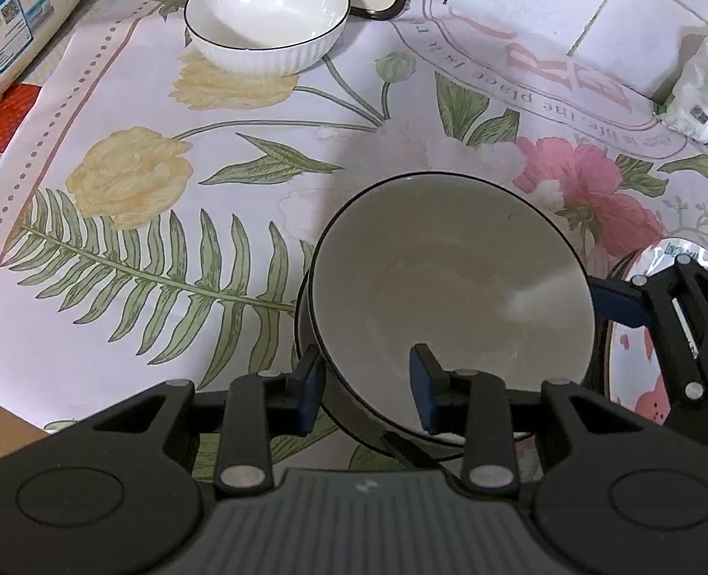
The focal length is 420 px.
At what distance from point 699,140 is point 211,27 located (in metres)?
0.523

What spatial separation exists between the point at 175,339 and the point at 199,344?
0.049 ft

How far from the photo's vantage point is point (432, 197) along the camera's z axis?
176mm

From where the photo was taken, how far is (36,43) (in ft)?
0.804

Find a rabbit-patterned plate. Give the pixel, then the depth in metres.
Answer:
(628, 359), 0.236 metres

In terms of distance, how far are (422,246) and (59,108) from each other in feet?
0.994

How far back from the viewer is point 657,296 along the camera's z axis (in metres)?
0.146

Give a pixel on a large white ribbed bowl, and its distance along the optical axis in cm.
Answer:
[443, 290], 17.9 cm

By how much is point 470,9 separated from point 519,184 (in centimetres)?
21.5

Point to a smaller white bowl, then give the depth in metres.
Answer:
(269,20), 0.291 metres

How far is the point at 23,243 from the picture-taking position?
0.224 m

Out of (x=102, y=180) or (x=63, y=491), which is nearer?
(x=63, y=491)

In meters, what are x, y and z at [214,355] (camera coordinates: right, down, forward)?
(-0.078, 0.039, 0.227)

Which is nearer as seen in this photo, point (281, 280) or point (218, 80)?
point (281, 280)

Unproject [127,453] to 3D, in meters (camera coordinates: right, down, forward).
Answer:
(-0.041, 0.031, 0.065)

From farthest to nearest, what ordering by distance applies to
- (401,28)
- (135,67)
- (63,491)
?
1. (401,28)
2. (135,67)
3. (63,491)

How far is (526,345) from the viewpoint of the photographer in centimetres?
17.3

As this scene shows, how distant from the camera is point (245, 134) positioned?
0.273 meters

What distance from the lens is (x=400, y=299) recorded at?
174 millimetres

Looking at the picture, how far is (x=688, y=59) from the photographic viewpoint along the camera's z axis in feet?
1.014
